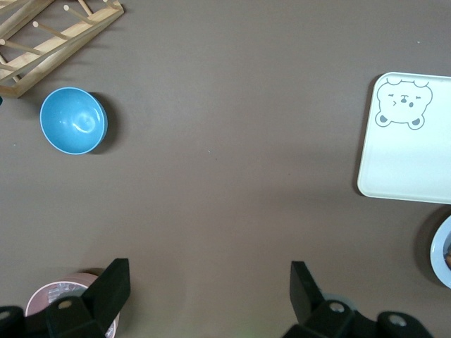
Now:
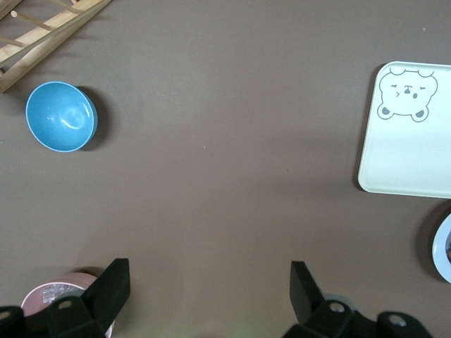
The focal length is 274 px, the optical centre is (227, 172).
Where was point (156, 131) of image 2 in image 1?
[163, 135]
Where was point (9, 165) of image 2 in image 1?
[21, 166]
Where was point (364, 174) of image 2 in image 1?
[363, 180]
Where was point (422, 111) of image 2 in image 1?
[418, 119]
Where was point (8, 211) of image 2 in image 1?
[18, 212]
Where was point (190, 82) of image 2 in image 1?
[197, 89]
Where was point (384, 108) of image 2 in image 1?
[382, 116]
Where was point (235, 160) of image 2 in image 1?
[239, 164]
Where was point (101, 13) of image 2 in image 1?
[114, 24]
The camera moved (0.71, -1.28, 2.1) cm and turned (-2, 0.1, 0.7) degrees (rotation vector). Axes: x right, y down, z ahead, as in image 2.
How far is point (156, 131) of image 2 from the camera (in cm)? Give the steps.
In image 1: (163, 135)
Lens distortion: small
Corrected for the turn = (163, 135) rotated by (2, -0.1, -0.7) degrees = (162, 126)
Parallax in x = 162 - 156 = 6 px, too small to triangulate
Estimated depth ≈ 58.1 cm
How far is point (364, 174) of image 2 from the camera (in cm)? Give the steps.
In image 1: (363, 180)
Lens distortion: small
Corrected for the turn = (363, 180) rotated by (2, -0.1, -0.7) degrees = (362, 169)
Parallax in y = 169 - 174 = -5 px, too small to triangulate
Estimated depth ≈ 58.2 cm
